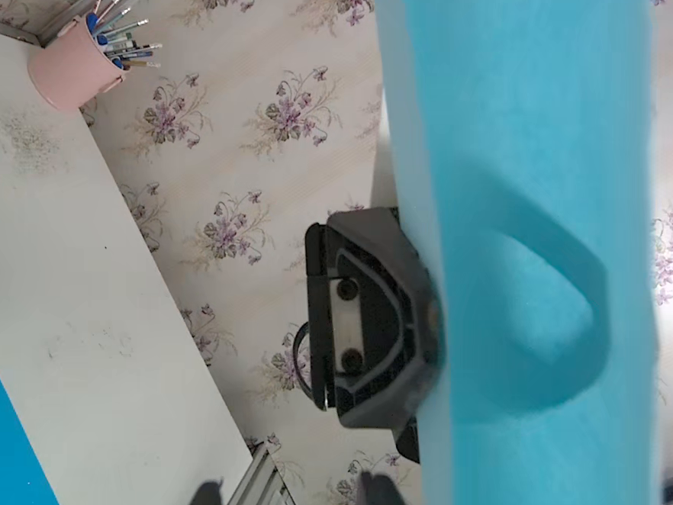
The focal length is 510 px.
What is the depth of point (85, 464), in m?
0.53
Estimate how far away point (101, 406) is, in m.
0.58
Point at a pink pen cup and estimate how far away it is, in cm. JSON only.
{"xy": [71, 72], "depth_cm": 75.7}
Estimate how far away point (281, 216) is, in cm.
84.4
